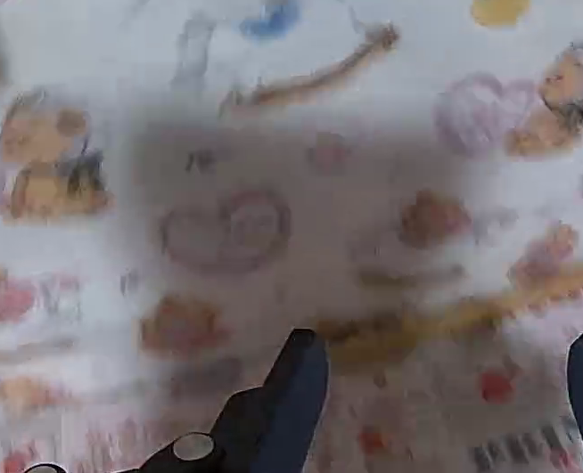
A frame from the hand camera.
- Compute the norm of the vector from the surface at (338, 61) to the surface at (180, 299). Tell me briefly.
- It's about 0.085 metres.
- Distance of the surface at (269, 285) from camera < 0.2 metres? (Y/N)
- Y
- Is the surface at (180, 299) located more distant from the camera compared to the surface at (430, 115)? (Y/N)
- Y
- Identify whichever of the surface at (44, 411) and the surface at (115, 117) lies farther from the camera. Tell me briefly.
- The more distant is the surface at (44, 411).
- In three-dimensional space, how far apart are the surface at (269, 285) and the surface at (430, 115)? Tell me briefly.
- My estimate is 0.070 metres.
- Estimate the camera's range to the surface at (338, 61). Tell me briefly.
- 0.112 metres from the camera.
